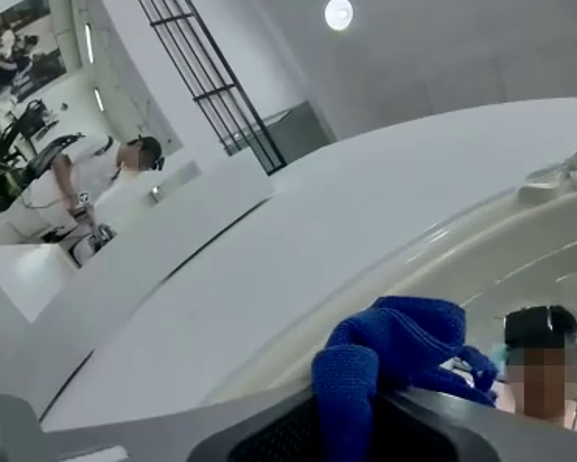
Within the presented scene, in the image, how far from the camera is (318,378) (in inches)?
3.33

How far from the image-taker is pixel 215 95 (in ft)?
12.18

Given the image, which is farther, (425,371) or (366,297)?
(366,297)

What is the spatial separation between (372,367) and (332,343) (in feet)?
0.07

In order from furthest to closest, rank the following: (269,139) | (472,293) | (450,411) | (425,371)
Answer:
(269,139) > (472,293) > (425,371) > (450,411)

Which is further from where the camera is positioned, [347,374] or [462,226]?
[462,226]

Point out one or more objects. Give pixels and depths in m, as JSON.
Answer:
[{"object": "cloth", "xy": [386, 336], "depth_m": 0.089}]

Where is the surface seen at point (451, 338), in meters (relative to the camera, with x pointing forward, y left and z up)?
(0.080, -0.070, -0.047)

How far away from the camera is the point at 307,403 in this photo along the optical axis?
0.249 feet

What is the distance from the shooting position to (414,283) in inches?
4.34

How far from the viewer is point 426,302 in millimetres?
91

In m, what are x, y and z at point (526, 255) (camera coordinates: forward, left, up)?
(0.091, -0.134, -0.010)

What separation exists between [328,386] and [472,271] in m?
0.10

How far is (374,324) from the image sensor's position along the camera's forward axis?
0.302 ft

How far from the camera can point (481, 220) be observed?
115mm

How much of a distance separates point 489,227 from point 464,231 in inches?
0.61

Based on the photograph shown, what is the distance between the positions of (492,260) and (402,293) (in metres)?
0.06

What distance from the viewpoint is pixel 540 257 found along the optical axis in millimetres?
87
